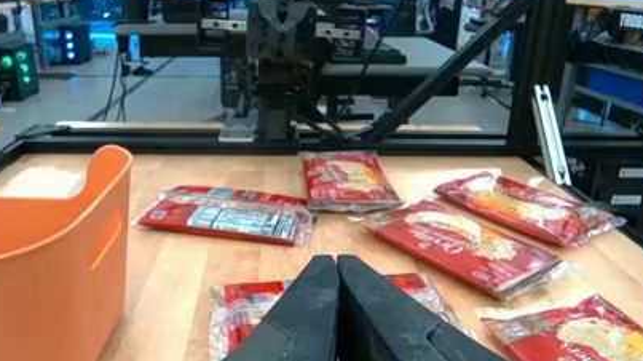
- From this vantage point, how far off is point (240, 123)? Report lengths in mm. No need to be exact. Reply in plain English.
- Its depth is about 818 mm.
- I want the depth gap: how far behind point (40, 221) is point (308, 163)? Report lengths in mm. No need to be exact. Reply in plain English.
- Around 285 mm deeper.
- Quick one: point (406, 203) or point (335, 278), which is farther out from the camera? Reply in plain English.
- Looks like point (406, 203).
